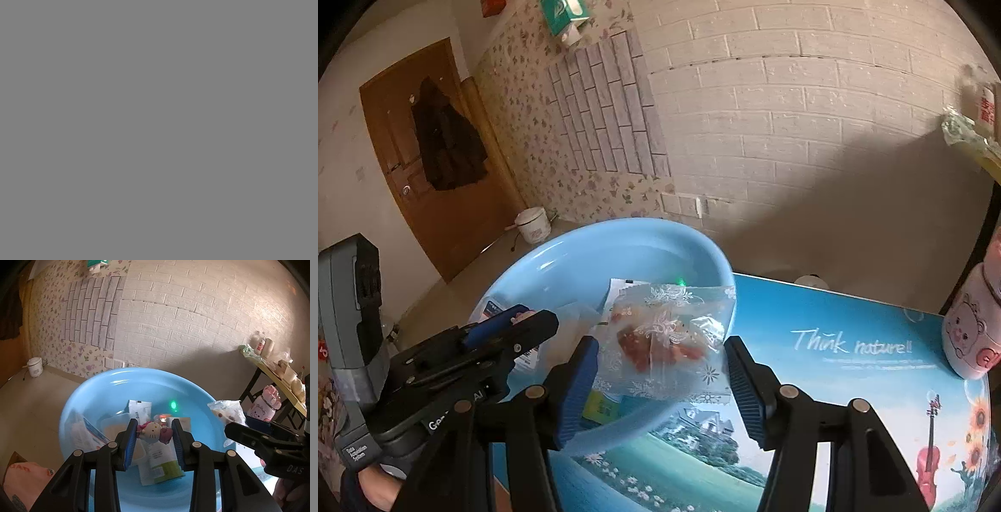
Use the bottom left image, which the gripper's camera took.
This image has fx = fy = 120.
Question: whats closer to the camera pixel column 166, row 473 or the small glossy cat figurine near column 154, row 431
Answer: The small glossy cat figurine near column 154, row 431 is nearer the lens.

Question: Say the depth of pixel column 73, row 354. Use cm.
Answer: Pixel column 73, row 354 sits about 93 cm away.

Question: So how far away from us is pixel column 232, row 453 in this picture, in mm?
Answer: The depth is 61 mm.

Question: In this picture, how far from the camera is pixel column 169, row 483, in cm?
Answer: Close to 14 cm.

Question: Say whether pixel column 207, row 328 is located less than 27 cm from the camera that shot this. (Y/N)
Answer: N

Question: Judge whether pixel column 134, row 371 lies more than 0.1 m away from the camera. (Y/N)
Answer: Y

